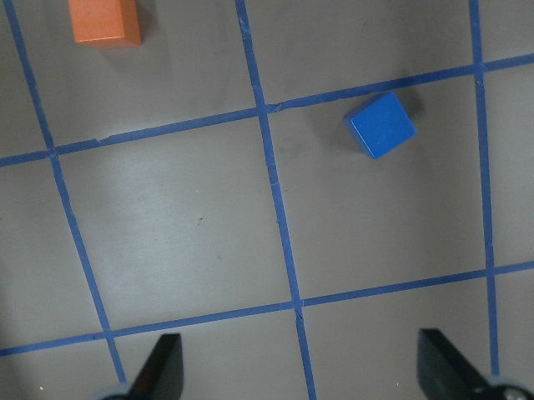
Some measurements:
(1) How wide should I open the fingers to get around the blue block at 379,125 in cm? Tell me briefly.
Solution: It's about 5.4 cm across.
